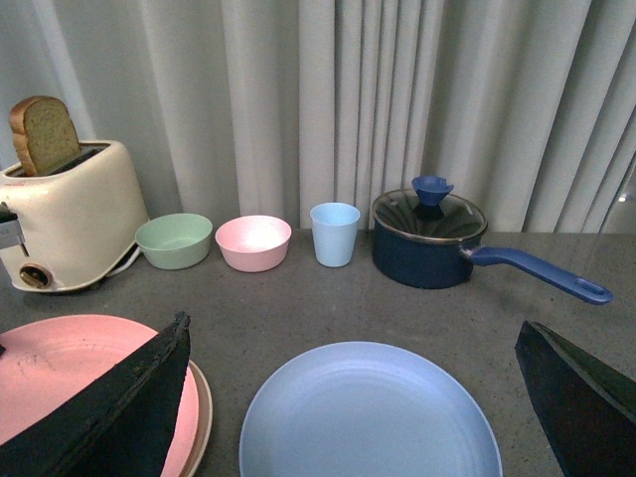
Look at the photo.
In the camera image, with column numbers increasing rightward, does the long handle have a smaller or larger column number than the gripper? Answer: larger
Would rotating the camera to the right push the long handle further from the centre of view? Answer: no
